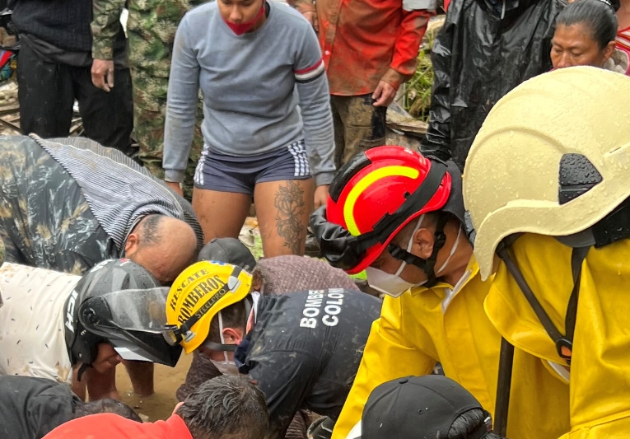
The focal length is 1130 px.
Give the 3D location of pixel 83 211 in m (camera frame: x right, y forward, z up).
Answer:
(-0.99, 4.82, 0.04)

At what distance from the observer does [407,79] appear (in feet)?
19.7

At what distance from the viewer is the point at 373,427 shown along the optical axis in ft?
8.39

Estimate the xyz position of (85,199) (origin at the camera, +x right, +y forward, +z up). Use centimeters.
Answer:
(-99, 484, 9)

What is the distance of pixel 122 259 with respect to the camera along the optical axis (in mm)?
4416

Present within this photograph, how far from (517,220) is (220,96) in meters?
3.42

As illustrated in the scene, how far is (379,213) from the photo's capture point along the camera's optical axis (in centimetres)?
295

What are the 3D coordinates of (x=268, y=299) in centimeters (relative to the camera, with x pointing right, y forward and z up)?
(-17, 406, -29)

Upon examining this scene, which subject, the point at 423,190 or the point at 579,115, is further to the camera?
the point at 423,190

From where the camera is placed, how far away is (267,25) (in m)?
5.14

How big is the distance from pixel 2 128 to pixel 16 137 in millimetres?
2236

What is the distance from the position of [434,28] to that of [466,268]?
199 inches

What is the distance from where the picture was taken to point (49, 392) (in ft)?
11.4

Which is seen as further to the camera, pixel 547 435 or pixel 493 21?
pixel 493 21

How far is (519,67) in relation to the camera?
481 centimetres

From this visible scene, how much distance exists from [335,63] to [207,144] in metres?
0.96

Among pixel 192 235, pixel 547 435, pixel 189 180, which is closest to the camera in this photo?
pixel 547 435

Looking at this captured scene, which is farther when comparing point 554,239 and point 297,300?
point 297,300

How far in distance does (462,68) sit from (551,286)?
10.1 feet

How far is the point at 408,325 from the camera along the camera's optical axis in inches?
122

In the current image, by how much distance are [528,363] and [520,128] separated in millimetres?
680

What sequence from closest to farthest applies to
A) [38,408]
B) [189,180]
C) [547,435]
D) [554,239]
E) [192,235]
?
1. [554,239]
2. [547,435]
3. [38,408]
4. [192,235]
5. [189,180]

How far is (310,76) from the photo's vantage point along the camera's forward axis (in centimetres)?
525
